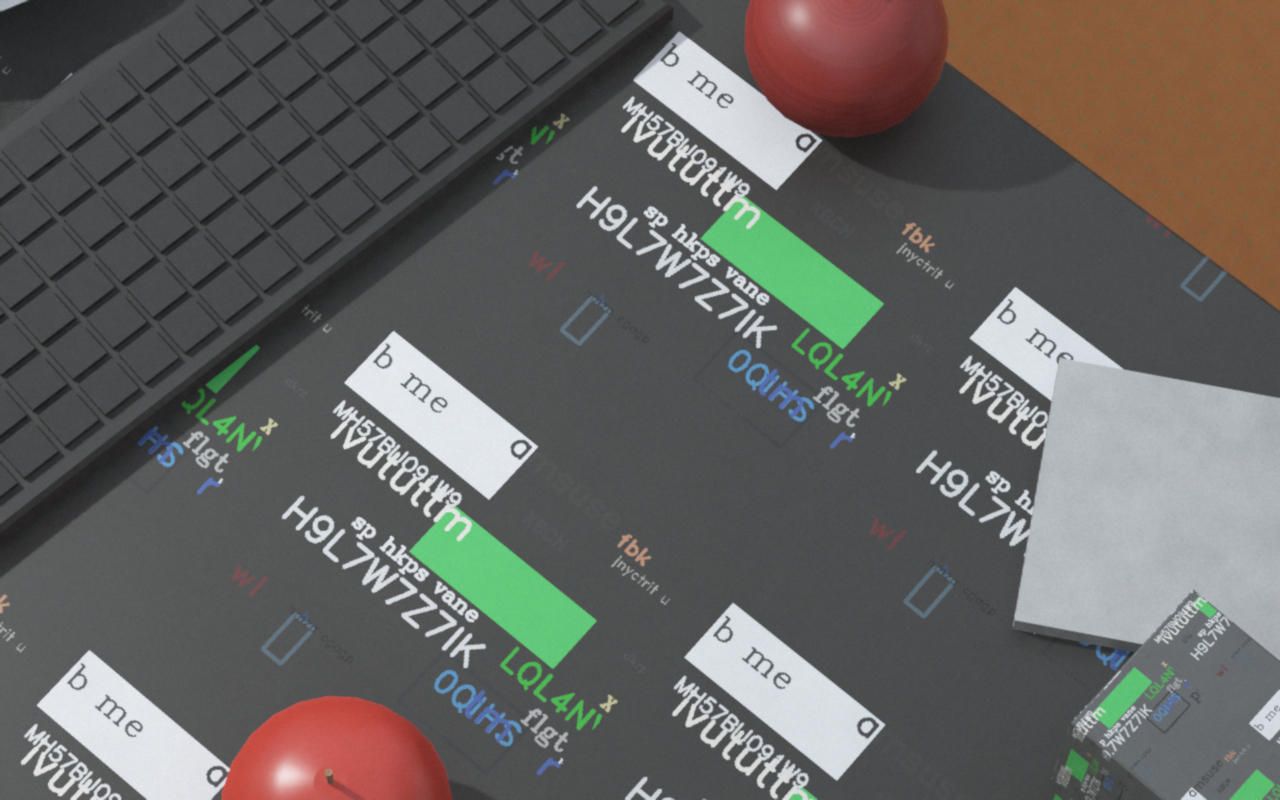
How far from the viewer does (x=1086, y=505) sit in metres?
1.52

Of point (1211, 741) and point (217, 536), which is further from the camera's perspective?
point (217, 536)

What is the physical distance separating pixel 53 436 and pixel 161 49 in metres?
0.16

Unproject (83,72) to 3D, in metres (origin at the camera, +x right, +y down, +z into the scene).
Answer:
(-0.213, -0.126, 1.579)

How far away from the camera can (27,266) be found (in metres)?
1.54

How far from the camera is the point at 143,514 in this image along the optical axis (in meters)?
1.53

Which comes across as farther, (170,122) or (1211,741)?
(170,122)

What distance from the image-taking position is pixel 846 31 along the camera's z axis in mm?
1526

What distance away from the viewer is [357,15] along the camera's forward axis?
5.203ft

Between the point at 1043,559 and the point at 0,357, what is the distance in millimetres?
394

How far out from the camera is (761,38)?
154.4 cm

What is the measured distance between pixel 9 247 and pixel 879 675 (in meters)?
0.36

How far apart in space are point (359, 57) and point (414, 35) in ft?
0.08

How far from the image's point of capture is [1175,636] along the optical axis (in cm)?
137.9

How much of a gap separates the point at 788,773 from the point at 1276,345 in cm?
25.2

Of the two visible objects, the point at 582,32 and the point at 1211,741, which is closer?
the point at 1211,741

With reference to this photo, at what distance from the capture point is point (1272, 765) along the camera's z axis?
1362 millimetres

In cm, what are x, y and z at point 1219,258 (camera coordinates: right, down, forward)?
(36.5, -8.9, 259.3)

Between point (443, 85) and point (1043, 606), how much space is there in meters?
0.30

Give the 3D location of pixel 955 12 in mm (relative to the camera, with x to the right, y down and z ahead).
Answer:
(204, -250, 2658)

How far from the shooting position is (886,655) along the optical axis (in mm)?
1507
